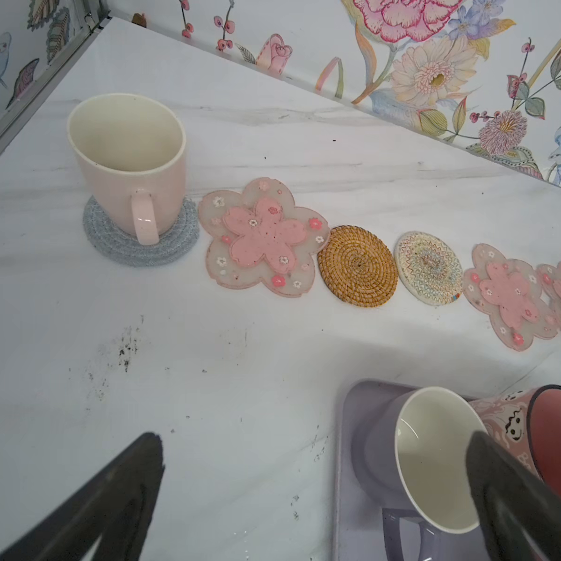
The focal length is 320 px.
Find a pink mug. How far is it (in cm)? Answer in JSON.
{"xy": [542, 421], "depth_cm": 27.0}
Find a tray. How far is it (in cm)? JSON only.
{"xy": [358, 540], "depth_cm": 26.2}
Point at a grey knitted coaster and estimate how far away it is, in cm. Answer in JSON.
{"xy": [115, 244], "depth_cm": 30.6}
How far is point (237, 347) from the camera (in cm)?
30.4
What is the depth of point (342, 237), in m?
0.402
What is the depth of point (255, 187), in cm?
39.7
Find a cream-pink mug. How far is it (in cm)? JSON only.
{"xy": [124, 131], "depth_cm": 27.4}
